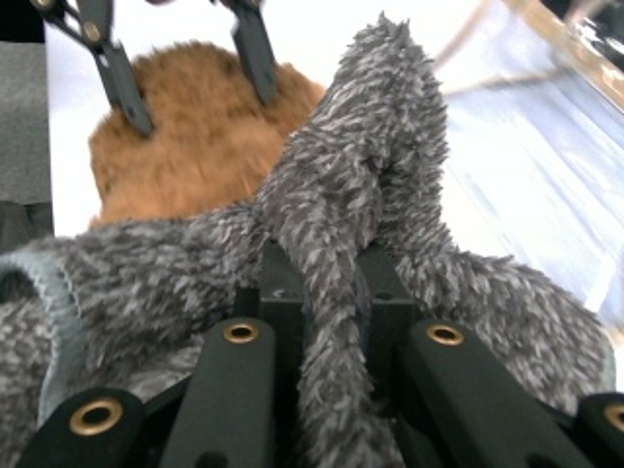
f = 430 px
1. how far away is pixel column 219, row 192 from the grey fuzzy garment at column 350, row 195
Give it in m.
0.089
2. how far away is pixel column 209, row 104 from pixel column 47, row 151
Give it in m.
1.178
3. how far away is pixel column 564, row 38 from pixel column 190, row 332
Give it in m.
0.475
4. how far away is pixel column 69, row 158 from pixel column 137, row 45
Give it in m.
0.147
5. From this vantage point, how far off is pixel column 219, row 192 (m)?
0.169
